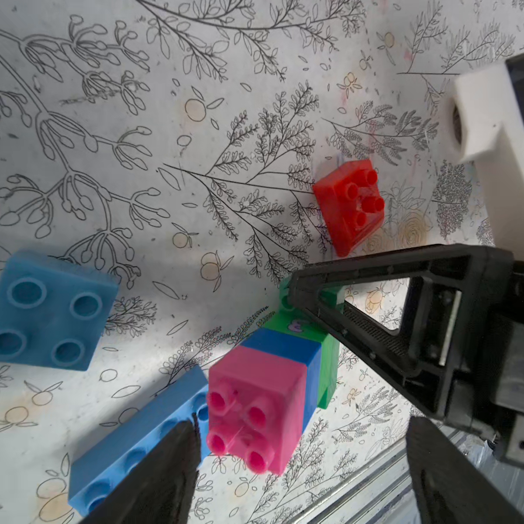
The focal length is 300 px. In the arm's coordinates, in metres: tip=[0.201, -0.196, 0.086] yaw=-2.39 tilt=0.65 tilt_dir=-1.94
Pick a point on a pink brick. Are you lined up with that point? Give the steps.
Pink brick: pixel (256, 409)
Going straight down, the gripper lands at: (287, 418)
Offset right in the picture ≈ -0.007 m
Offset up in the picture ≈ 0.001 m
Picture right, in the arm's axes = (cos(yaw), sin(yaw)) = (cos(-2.39), sin(-2.39)) = (-0.731, -0.683)
Picture up, in the arm's axes = (-sin(yaw), cos(yaw)) = (0.683, -0.731)
Move = offset right * picture right + offset up * picture up = -0.007 * (-0.731, -0.683) + 0.001 * (0.683, -0.731) = (0.006, 0.004) m
New position = tip + move = (0.201, -0.196) + (0.006, 0.004) = (0.207, -0.192) m
Length of the move = sqrt(0.006^2 + 0.004^2) = 0.007 m
Lined up (within 0.02 m)? 0.007 < 0.02, so yes
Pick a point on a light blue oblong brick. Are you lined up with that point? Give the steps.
Light blue oblong brick: pixel (141, 444)
Going straight down, the gripper lands at: (287, 418)
Offset right in the picture ≈ -0.040 m
Offset up in the picture ≈ -0.027 m
Picture right, in the arm's axes = (cos(yaw), sin(yaw)) = (cos(-2.39), sin(-2.39)) = (-0.731, -0.683)
Picture up, in the arm's axes = (-sin(yaw), cos(yaw)) = (0.683, -0.731)
Move = offset right * picture right + offset up * picture up = -0.040 * (-0.731, -0.683) + (-0.027) * (0.683, -0.731) = (0.011, 0.047) m
New position = tip + move = (0.201, -0.196) + (0.011, 0.047) = (0.212, -0.149) m
Length of the move = sqrt(0.011^2 + 0.047^2) = 0.048 m
Lined up (within 0.02 m)? 0.048 >= 0.02, so no
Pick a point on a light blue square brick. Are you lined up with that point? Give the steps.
Light blue square brick: pixel (45, 313)
Going straight down, the gripper lands at: (287, 418)
Offset right in the picture ≈ -0.063 m
Offset up in the picture ≈ 0.033 m
Picture right, in the arm's axes = (cos(yaw), sin(yaw)) = (cos(-2.39), sin(-2.39)) = (-0.731, -0.683)
Picture up, in the arm's axes = (-sin(yaw), cos(yaw)) = (0.683, -0.731)
Move = offset right * picture right + offset up * picture up = -0.063 * (-0.731, -0.683) + 0.033 * (0.683, -0.731) = (0.069, 0.019) m
New position = tip + move = (0.201, -0.196) + (0.069, 0.019) = (0.270, -0.177) m
Length of the move = sqrt(0.069^2 + 0.019^2) = 0.072 m
Lined up (within 0.02 m)? 0.072 >= 0.02, so no
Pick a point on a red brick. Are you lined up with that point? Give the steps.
Red brick: pixel (350, 204)
Going straight down, the gripper lands at: (287, 418)
Offset right in the picture ≈ 0.075 m
Offset up in the picture ≈ 0.066 m
Picture right, in the arm's axes = (cos(yaw), sin(yaw)) = (cos(-2.39), sin(-2.39)) = (-0.731, -0.683)
Picture up, in the arm's axes = (-sin(yaw), cos(yaw)) = (0.683, -0.731)
Move = offset right * picture right + offset up * picture up = 0.075 * (-0.731, -0.683) + 0.066 * (0.683, -0.731) = (-0.010, -0.099) m
New position = tip + move = (0.201, -0.196) + (-0.010, -0.099) = (0.191, -0.295) m
Length of the move = sqrt((-0.010)^2 + (-0.099)^2) = 0.100 m
Lined up (within 0.02 m)? 0.100 >= 0.02, so no
